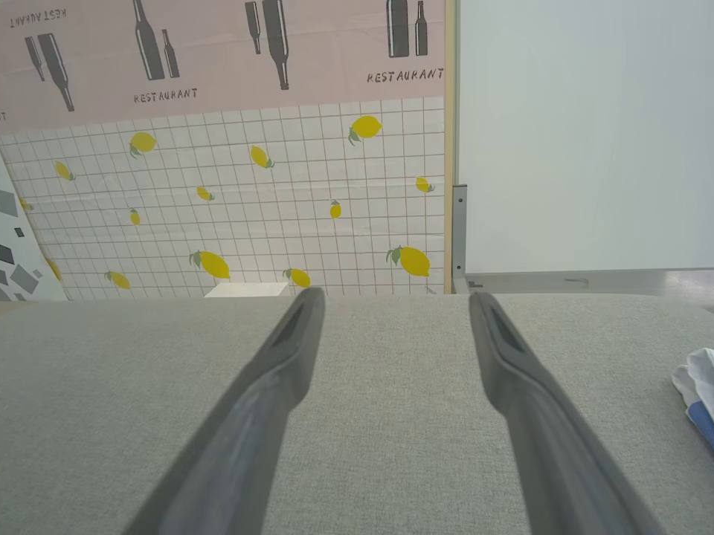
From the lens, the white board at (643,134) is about 88.8 cm away.
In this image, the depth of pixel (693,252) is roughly 98.4 cm.
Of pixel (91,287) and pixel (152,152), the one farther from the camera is pixel (91,287).
